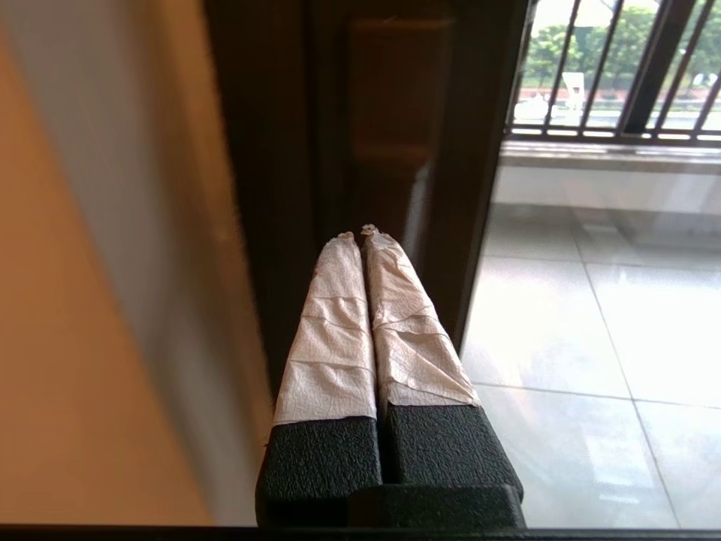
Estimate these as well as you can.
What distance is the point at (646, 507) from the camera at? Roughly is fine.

1.2 m

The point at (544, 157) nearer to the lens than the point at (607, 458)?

Nope

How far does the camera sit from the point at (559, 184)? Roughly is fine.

2.1 m

